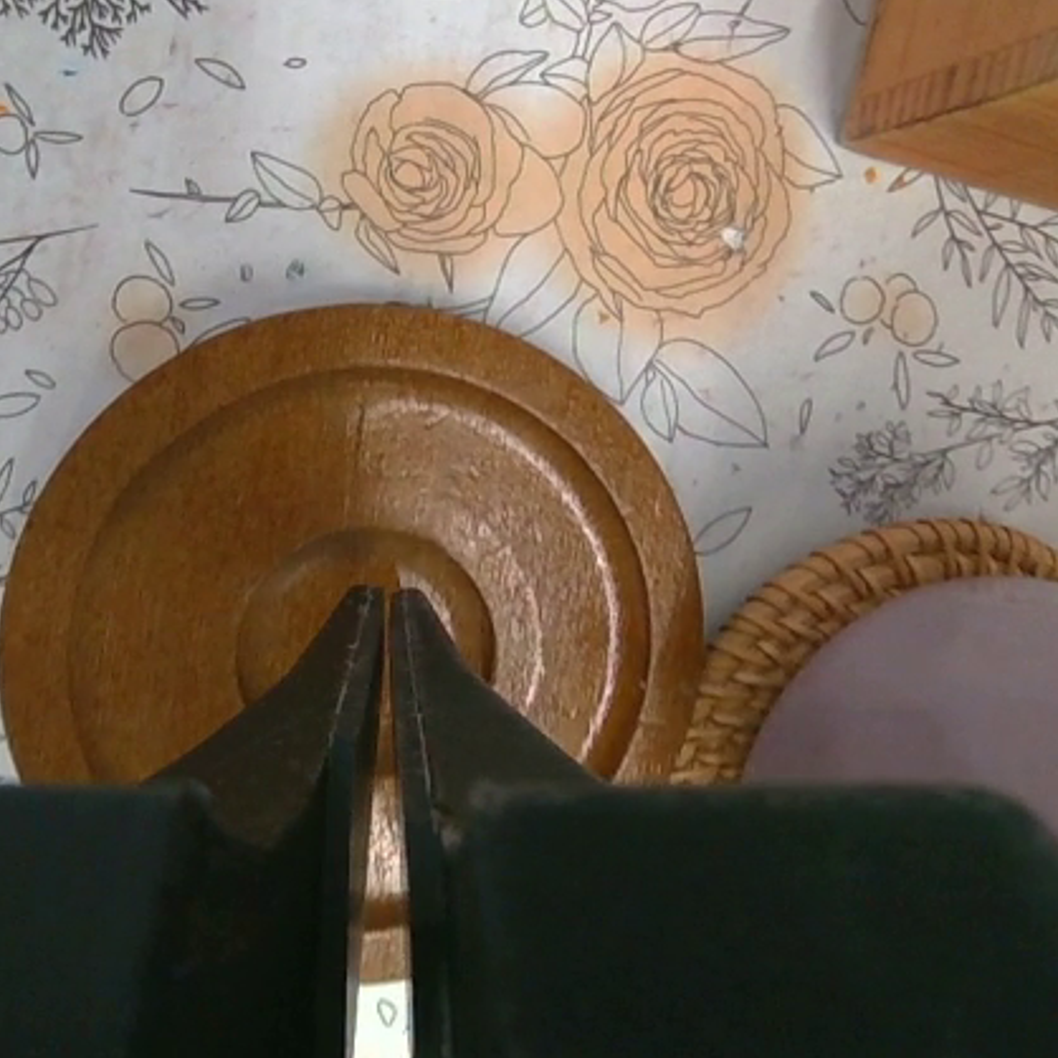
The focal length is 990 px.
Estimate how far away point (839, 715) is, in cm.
14.5
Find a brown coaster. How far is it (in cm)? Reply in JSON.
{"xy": [312, 456], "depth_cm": 14.7}
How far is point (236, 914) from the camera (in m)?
0.047
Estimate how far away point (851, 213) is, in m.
0.163
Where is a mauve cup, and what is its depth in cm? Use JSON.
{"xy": [1054, 697], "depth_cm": 12.1}
